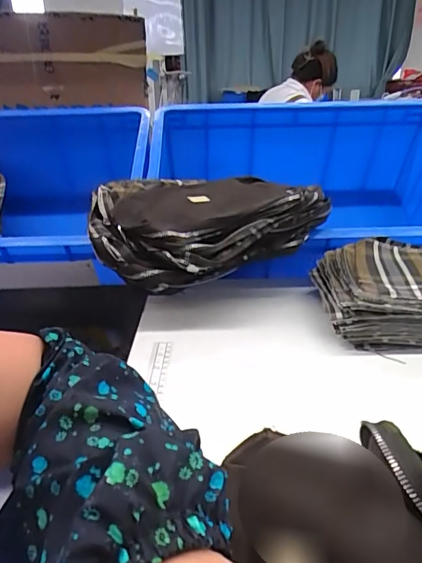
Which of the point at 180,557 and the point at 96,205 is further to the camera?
the point at 96,205

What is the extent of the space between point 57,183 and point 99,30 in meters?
0.31

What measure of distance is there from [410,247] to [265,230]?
206 mm

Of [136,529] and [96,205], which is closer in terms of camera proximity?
[136,529]

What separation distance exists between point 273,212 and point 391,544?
40.6cm

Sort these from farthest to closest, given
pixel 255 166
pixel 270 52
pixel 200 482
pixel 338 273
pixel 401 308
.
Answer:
pixel 270 52, pixel 255 166, pixel 338 273, pixel 401 308, pixel 200 482

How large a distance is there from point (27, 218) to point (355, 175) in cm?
67.2

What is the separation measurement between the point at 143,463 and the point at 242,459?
107 millimetres

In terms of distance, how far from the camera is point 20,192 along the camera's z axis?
0.85m

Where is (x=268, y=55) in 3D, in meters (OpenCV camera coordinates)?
(0.273, -1.079, 2.127)

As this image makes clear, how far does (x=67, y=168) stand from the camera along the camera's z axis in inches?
30.82

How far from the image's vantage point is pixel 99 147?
0.80 m

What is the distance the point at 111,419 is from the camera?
274mm

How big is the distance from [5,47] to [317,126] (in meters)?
0.60

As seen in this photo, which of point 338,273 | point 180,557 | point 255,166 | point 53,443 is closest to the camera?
point 180,557

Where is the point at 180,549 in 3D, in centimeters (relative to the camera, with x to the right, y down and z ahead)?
(-1.3, 11.5, 19.1)

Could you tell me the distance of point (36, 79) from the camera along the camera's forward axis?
89.4 centimetres

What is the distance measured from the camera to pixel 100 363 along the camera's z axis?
317mm

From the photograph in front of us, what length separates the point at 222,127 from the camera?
840 mm

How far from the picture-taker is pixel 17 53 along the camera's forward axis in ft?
2.73

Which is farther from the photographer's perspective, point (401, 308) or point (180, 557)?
point (401, 308)

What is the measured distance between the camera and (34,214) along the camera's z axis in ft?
2.79

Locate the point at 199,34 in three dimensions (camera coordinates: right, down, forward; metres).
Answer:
(-0.059, -1.330, 2.404)
